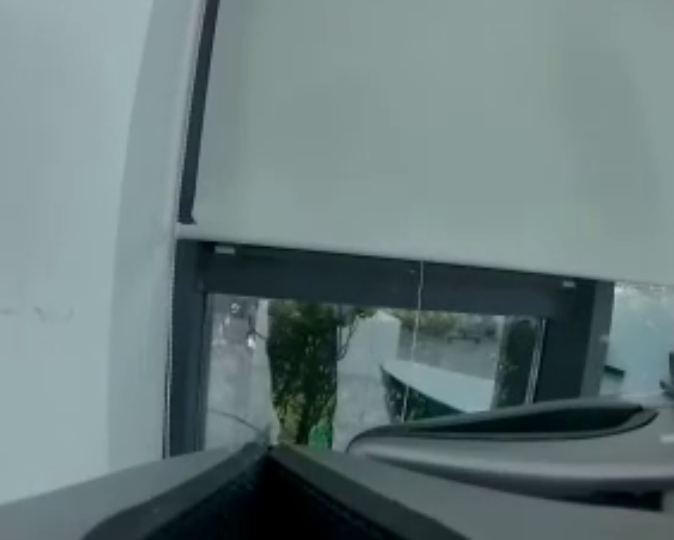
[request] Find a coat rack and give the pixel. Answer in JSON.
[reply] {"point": null}
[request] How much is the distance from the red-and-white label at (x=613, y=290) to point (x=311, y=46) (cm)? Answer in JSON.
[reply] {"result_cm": null}
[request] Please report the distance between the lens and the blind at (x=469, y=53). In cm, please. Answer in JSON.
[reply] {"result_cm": 54.0}
